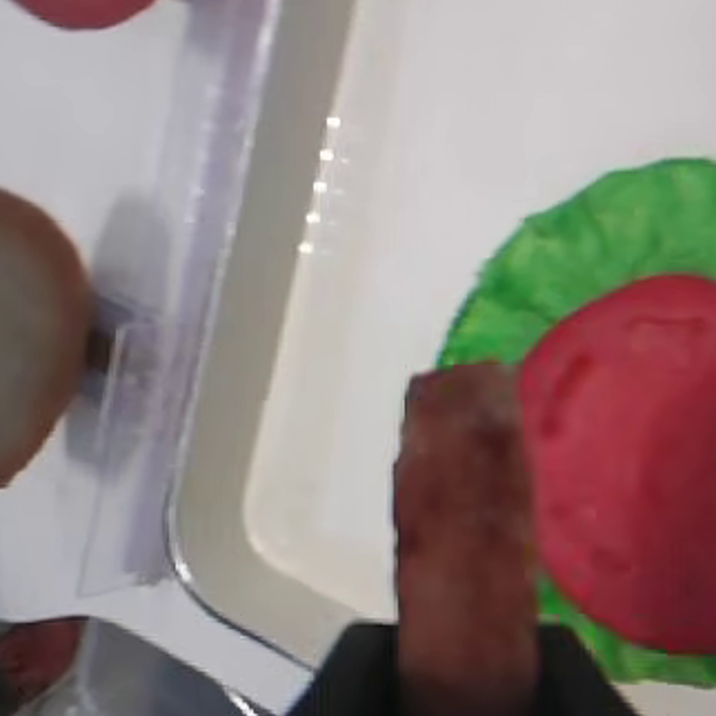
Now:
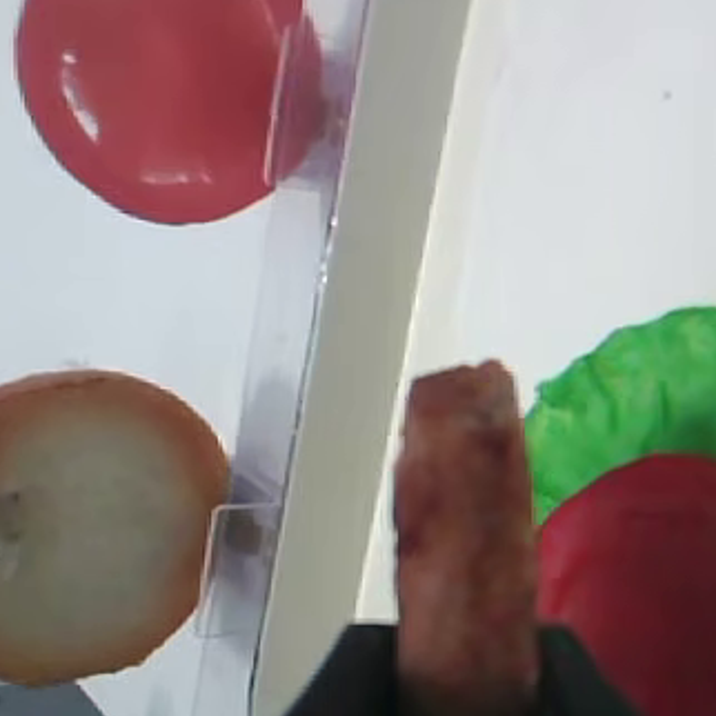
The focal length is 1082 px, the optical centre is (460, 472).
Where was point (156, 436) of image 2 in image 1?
[29, 252]
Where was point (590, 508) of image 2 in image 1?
[596, 319]
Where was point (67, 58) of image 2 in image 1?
out of view
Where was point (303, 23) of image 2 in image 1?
out of view
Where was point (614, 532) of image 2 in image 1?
[621, 338]
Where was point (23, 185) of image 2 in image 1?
out of view
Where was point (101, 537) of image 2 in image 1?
out of view
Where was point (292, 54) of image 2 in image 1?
out of view
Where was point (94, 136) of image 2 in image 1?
out of view
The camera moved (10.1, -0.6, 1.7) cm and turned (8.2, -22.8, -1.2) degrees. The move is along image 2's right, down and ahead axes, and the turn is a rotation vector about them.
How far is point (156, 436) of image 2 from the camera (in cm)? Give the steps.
Match in image 1: (29, 252)
Lens distortion: small
Without the rotation = (29, 252) rotated by (-8.2, 22.8, 1.2) degrees = (487, 417)
Disparity in x = 487 - 156 = 331 px
Pixels from centre = 487 - 460 = 27 px
Depth = (focal length × move right - pixels from centre × move ahead) / disparity = (1082 × 10.1 - 27 × 1.7) / 331 = (10928.2 - 45.9) / 331 = 10882.3 / 331 = 32.9 cm
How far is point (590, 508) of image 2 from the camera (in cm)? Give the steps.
Match in image 1: (596, 319)
Lens distortion: small
Without the rotation = (596, 319) rotated by (-8.2, 22.8, 1.2) degrees = (1082, 475)
Disparity in x = 1082 - 590 = 492 px
Pixels from centre = 1082 - 460 = 622 px
Depth = (focal length × move right - pixels from centre × move ahead) / disparity = (1082 × 10.1 - 622 × 1.7) / 492 = (10928.2 - 1057.4) / 492 = 9870.8 / 492 = 20.1 cm
